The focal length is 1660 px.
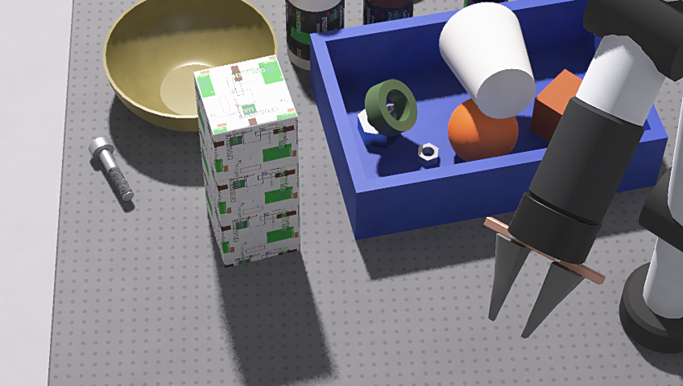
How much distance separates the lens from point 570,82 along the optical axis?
162.7cm

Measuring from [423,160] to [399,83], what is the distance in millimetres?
80

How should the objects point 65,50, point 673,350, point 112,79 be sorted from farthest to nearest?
point 65,50
point 112,79
point 673,350

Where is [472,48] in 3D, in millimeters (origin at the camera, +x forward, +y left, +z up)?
(1556, -122, 135)

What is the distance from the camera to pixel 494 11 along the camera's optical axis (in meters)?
1.58

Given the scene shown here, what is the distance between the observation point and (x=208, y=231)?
1.58 metres

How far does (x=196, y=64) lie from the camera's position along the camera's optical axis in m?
1.70

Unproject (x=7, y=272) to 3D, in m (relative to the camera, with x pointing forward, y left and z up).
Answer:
(2.626, 0.527, -0.125)

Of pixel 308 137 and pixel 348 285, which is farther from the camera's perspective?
pixel 308 137

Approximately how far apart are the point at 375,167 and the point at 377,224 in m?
0.08

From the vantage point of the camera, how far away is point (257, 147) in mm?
1426

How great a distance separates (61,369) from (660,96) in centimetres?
65.9

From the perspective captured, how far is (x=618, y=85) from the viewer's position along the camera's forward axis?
1.08 metres

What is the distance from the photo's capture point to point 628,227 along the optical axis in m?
1.59

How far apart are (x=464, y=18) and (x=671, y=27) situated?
0.54m

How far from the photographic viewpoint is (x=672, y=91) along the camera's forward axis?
1.69 metres

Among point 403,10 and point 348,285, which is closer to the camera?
point 348,285
